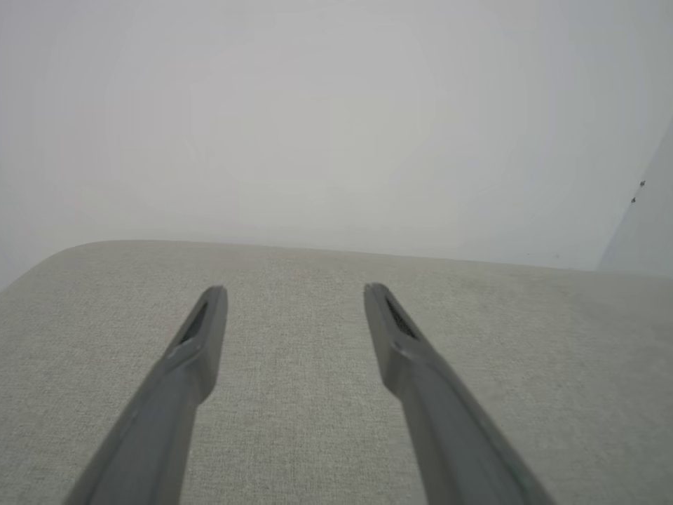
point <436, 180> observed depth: 0.657m
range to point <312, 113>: 0.559m
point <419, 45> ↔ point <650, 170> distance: 0.563m
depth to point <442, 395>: 0.065m
